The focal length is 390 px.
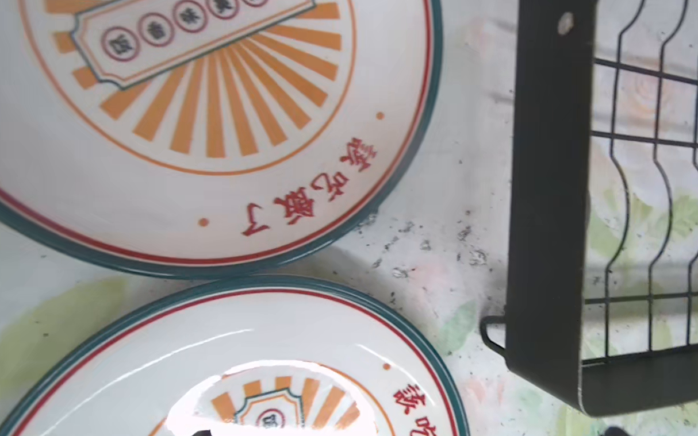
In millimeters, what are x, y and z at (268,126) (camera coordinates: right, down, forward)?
(-34, -39, 185)

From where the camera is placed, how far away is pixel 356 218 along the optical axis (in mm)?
174

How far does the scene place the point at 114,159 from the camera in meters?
0.175

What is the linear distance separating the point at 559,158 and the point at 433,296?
3.71 inches

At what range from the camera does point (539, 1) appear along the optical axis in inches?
6.72

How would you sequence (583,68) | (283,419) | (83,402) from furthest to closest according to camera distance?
1. (283,419)
2. (83,402)
3. (583,68)

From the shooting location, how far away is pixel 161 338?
173 mm

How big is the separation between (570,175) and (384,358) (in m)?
0.117

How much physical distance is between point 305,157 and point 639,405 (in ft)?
0.602

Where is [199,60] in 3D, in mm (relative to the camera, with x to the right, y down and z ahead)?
(-62, -63, 181)

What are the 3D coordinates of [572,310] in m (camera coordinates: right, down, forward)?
(0.090, 0.035, 0.142)

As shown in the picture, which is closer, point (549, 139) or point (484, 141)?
point (549, 139)

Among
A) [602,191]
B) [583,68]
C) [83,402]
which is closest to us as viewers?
[583,68]

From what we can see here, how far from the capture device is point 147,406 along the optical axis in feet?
0.592

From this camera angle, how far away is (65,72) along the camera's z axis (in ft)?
0.566

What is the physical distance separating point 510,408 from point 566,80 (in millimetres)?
176

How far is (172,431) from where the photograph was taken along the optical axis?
18.2 cm

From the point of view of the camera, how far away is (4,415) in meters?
0.170

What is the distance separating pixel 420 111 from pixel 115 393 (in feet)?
0.568

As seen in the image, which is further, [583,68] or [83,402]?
[83,402]

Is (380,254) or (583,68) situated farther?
(380,254)

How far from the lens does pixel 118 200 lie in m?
0.171

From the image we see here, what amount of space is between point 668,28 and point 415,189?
21.0 centimetres
